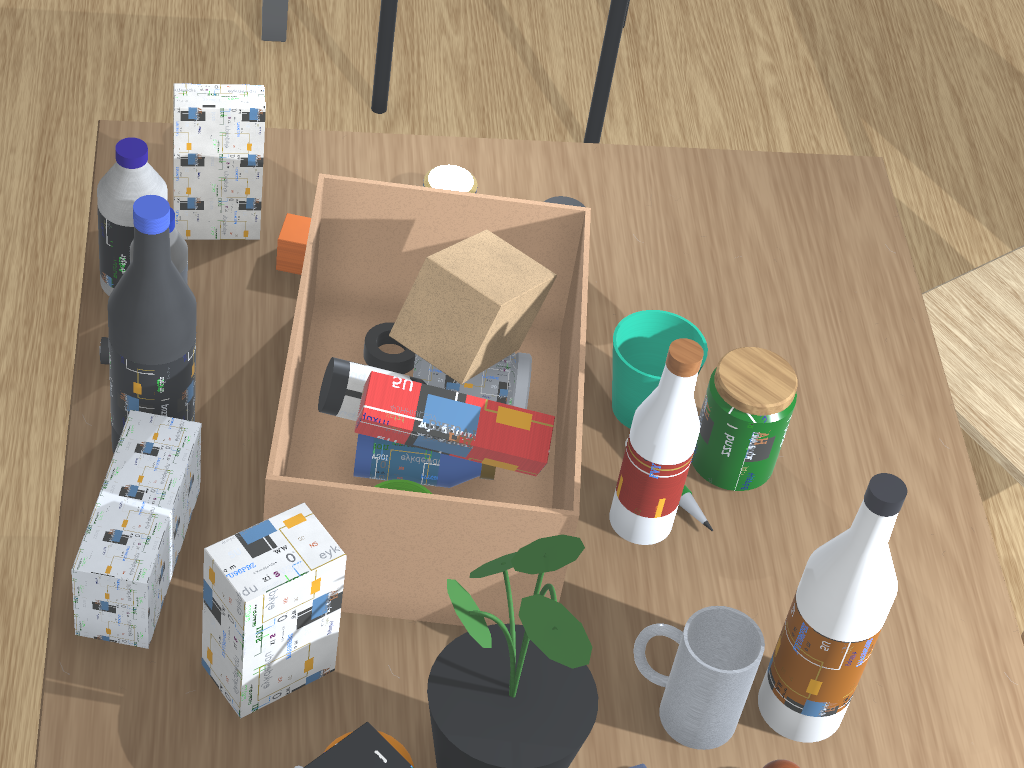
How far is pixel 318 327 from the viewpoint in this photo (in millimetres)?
2033

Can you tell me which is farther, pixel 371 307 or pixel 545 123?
pixel 545 123

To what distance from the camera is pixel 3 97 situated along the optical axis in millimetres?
3515

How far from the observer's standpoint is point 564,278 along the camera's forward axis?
201.4 centimetres

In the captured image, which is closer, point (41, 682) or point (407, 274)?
point (407, 274)

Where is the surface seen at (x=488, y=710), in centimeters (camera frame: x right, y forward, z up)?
(-1.8, 160.8, -25.7)

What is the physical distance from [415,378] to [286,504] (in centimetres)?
22.0

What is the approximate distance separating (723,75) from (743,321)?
69.60 inches

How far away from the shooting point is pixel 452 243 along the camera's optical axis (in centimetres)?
198.8

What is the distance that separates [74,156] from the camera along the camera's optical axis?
11.276ft

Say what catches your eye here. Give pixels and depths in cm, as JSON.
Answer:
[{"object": "mug", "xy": [698, 687], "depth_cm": 169.5}, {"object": "box", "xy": [472, 305], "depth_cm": 180.9}]

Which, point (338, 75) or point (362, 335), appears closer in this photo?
point (362, 335)

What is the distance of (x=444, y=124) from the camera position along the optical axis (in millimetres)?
3610

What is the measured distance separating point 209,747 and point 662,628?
15.34 inches

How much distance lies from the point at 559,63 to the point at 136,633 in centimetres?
221.8

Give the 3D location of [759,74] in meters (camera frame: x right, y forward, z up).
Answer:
(0.462, 3.819, 0.578)

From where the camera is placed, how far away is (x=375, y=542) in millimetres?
1732

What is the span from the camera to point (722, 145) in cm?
366.6
